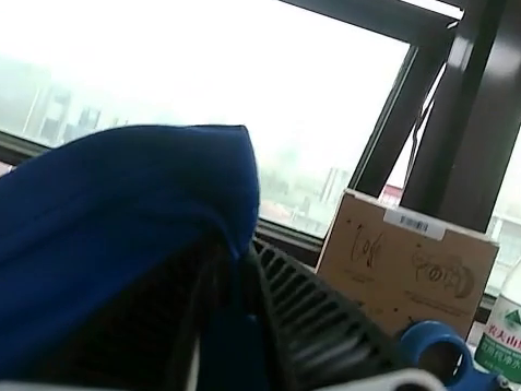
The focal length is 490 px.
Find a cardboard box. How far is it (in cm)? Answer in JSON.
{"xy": [412, 267], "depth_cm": 59.3}
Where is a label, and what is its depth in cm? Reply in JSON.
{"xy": [514, 331], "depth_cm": 59.3}
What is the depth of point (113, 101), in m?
0.917
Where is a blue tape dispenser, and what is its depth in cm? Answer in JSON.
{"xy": [431, 345], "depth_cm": 56.4}
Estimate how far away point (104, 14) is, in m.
0.876
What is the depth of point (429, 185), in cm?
71.9
